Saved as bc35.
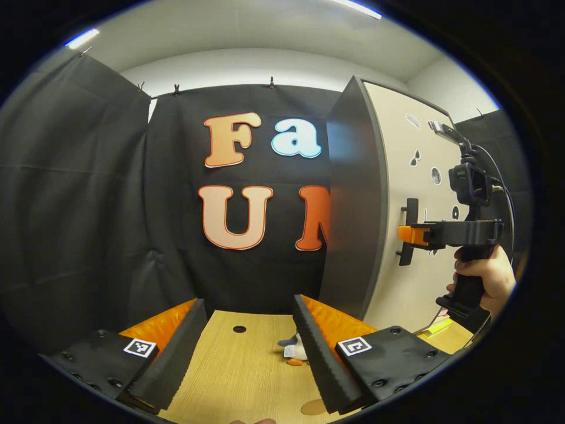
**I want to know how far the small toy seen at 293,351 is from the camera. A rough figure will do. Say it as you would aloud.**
forty-five centimetres

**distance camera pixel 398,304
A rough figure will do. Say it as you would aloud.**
thirty-five centimetres

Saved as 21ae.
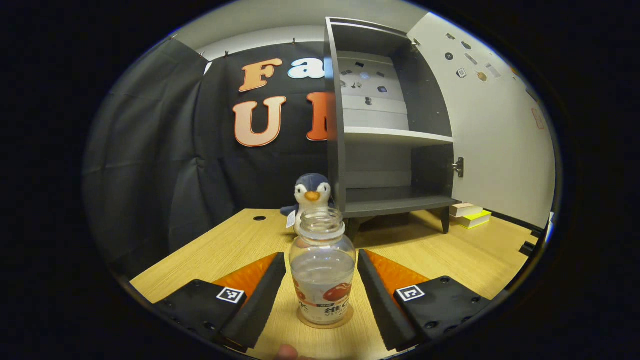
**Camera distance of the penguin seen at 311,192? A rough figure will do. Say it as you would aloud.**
forty-four centimetres

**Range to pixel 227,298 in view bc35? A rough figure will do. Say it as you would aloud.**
eighty-three centimetres

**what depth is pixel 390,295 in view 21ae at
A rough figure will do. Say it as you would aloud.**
seven centimetres

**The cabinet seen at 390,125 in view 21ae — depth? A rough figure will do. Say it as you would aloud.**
sixty-three centimetres

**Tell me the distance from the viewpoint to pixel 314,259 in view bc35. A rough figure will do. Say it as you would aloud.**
eighty-four centimetres

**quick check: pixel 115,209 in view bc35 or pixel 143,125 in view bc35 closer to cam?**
pixel 115,209 in view bc35

